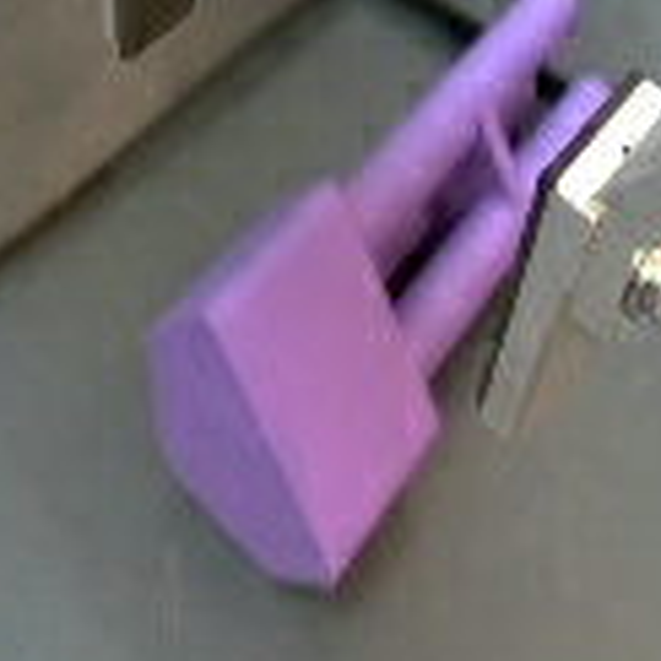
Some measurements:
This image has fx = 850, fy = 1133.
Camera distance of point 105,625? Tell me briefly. Looks like 19.0 centimeters.
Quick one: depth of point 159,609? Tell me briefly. Close to 19.3 centimeters.
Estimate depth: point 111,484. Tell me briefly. About 20.8 centimeters from the camera.
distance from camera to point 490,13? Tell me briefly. I'd say 29.4 centimeters.
